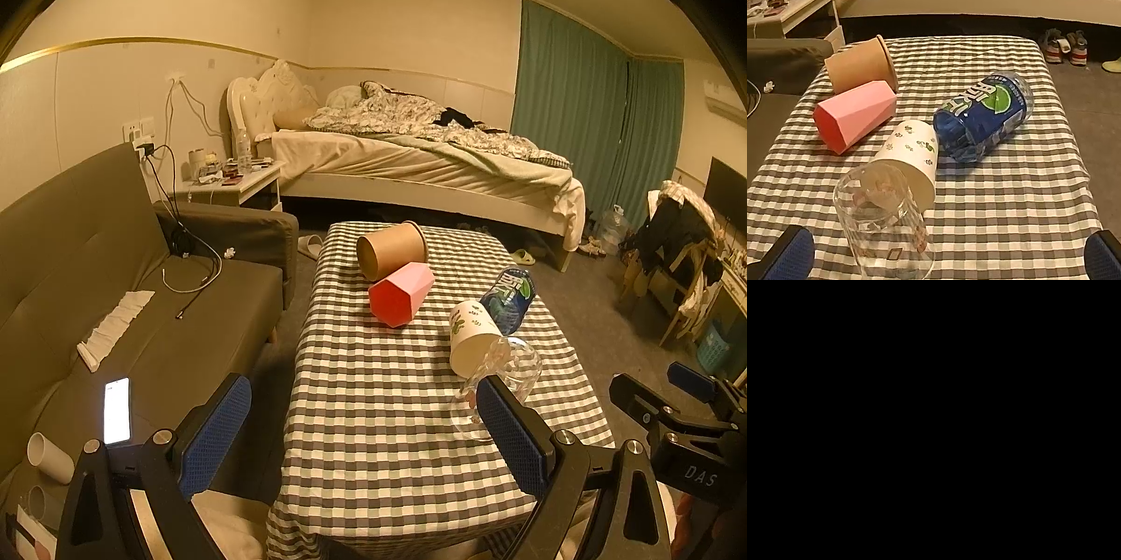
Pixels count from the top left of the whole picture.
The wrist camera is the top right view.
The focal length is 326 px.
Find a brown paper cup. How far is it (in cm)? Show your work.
Pixel: (861, 65)
Edges: (829, 77), (892, 62)
Size in pixels = sqrt((892 - 829)^2 + (77 - 62)^2) = 65 px
True size: about 8.7 cm
Distance = focal length * true size / size in pixels = 326 * 8.7 / 65 = 43.6 cm
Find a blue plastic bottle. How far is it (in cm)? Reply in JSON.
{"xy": [984, 116], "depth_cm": 33.6}
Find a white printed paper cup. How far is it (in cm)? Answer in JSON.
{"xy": [910, 156], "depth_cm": 28.8}
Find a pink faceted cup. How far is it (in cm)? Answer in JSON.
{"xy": [854, 115], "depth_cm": 36.3}
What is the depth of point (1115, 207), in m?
0.890
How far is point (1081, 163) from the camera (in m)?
0.355
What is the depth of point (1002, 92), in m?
0.355
